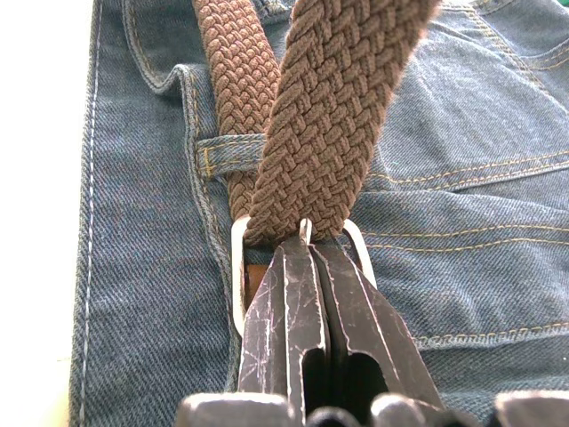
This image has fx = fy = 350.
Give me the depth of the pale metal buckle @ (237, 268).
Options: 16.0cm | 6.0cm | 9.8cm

9.8cm

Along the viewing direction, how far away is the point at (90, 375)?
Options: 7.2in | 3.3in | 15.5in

3.3in

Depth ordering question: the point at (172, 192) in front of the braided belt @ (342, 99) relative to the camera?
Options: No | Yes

No

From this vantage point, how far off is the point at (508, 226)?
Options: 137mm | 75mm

137mm

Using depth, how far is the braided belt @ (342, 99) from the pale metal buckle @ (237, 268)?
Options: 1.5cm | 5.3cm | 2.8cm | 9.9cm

5.3cm

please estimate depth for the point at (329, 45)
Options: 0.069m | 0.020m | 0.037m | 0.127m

0.069m

